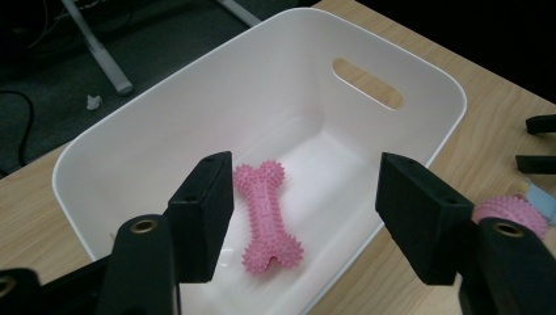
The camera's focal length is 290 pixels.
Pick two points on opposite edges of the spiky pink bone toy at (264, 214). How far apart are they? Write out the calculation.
Physical size: about 9.2 cm
Opposite edges: (256, 169), (273, 257)
Apparent size = sqrt((273 - 256)^2 + (257 - 169)^2) = 90 px
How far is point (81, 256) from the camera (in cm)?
29.1
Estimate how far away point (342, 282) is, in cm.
27.8
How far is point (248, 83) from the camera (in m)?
0.288
